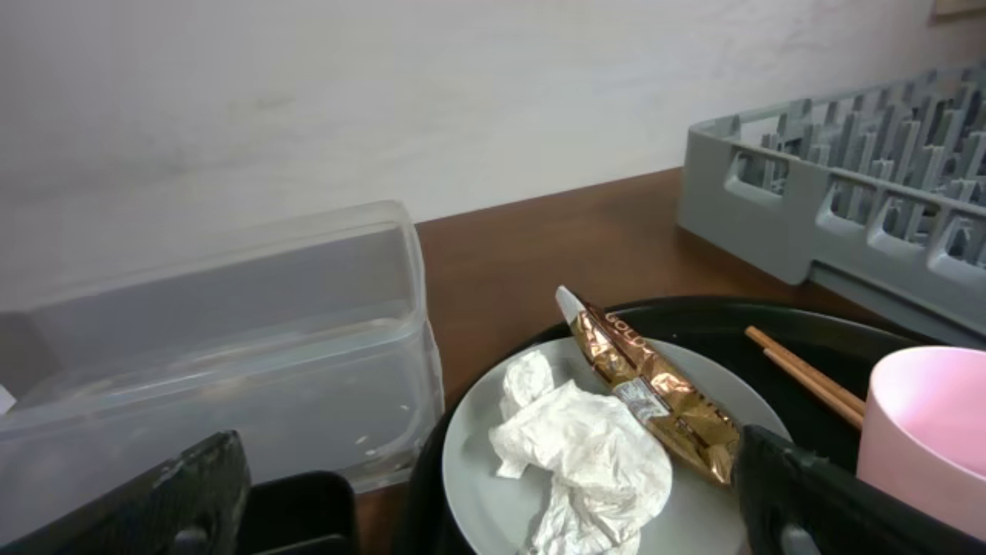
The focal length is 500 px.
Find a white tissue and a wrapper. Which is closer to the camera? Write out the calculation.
White tissue: at (570, 432), depth ≈ 26.6 cm
Wrapper: at (666, 401), depth ≈ 29.4 cm
Compare the depths: 26.6 < 29.4
Answer: white tissue
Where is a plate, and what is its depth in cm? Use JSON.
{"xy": [498, 506], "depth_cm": 26.9}
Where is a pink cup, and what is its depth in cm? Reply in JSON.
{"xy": [922, 447], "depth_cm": 17.6}
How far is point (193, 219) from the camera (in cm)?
55.6
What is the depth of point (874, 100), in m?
0.55
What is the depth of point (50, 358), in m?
0.39
